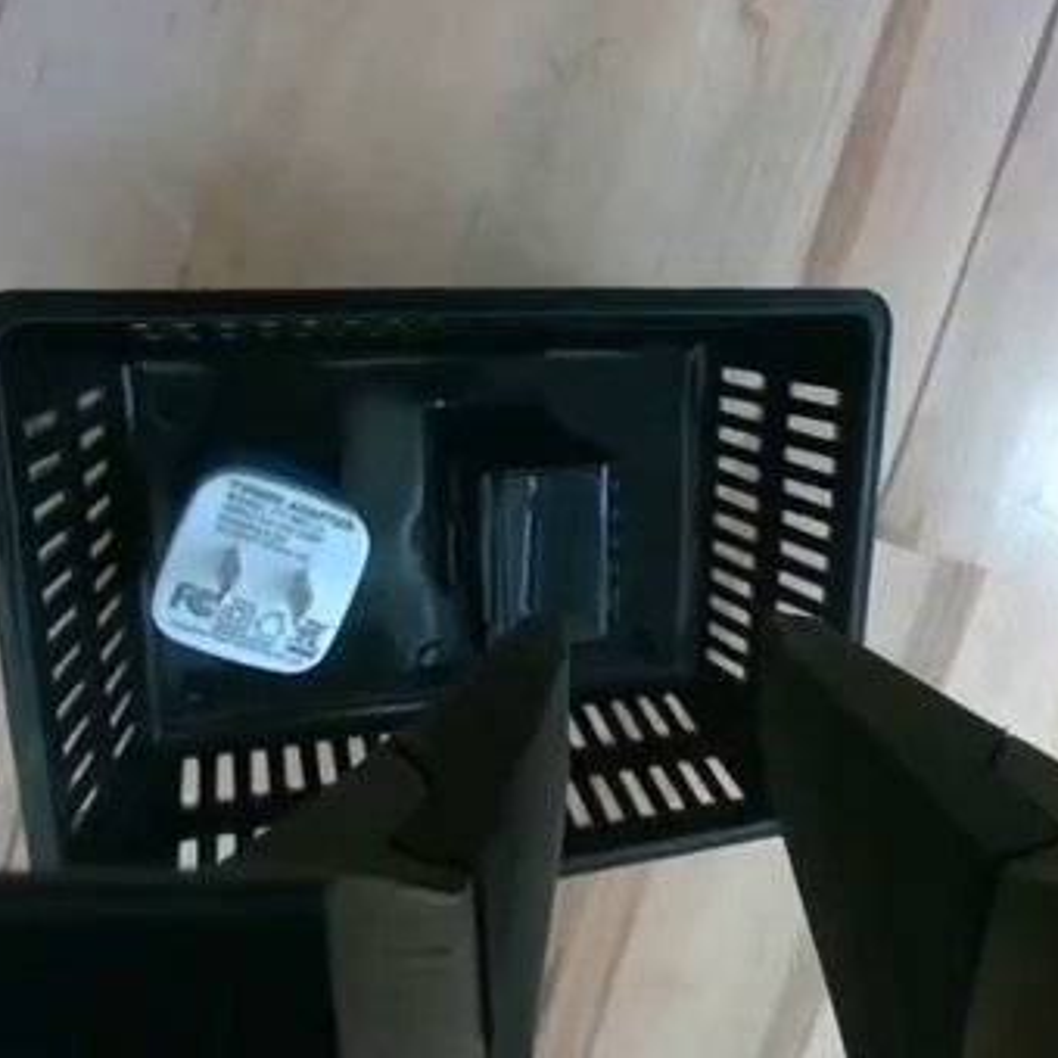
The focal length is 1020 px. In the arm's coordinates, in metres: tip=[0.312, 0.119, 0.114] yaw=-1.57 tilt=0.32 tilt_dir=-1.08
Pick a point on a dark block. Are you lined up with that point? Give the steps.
Dark block: at (536, 539)
Going straight down, the gripper lands at: (499, 486)
Offset right in the image ≈ 0.008 m
Offset up in the image ≈ -0.012 m
Image right, in the arm's axes = (cos(yaw), sin(yaw)) = (cos(-1.57), sin(-1.57)) = (0.001, -1.000)
Image up, in the arm's axes = (-sin(yaw), cos(yaw)) = (1.000, 0.001)
Move = offset right × image right + offset up × image up = 0.008 × (0.001, -1.000) + (-0.012) × (1.000, 0.001) = (-0.012, -0.008) m
Target = tip + move = (0.312, 0.119) + (-0.012, -0.008) = (0.300, 0.111) m
Distance to move = √((-0.012)² + (-0.008)²) = 0.014 m
Lined up (within 0.02 m)? 0.014 < 0.02, so yes
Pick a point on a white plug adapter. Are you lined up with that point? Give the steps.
White plug adapter: at (259, 571)
Going straight down, the gripper lands at: (499, 486)
Offset right in the image ≈ -0.047 m
Offset up in the image ≈ -0.009 m
Image right, in the arm's axes = (cos(yaw), sin(yaw)) = (cos(-1.57), sin(-1.57)) = (0.001, -1.000)
Image up, in the arm's axes = (-sin(yaw), cos(yaw)) = (1.000, 0.001)
Move = offset right × image right + offset up × image up = -0.047 × (0.001, -1.000) + (-0.009) × (1.000, 0.001) = (-0.009, 0.047) m
Target = tip + move = (0.312, 0.119) + (-0.009, 0.047) = (0.303, 0.166) m
Distance to move = √((-0.009)² + 0.047²) = 0.048 m
Lined up (within 0.02 m)? 0.048 ≥ 0.02, so no
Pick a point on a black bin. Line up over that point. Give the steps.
Black bin: at (38, 564)
Going straight down, the gripper lands at: (499, 486)
Offset right in the image ≈ -0.081 m
Offset up in the image ≈ -0.004 m
Image right, in the arm's axes = (cos(yaw), sin(yaw)) = (cos(-1.57), sin(-1.57)) = (0.001, -1.000)
Image up, in the arm's axes = (-sin(yaw), cos(yaw)) = (1.000, 0.001)
Move = offset right × image right + offset up × image up = -0.081 × (0.001, -1.000) + (-0.004) × (1.000, 0.001) = (-0.004, 0.081) m
Target = tip + move = (0.312, 0.119) + (-0.004, 0.081) = (0.308, 0.200) m
Distance to move = √((-0.004)² + 0.081²) = 0.081 m
Lined up before moving (within 0.02 m)? 0.081 ≥ 0.02, so no
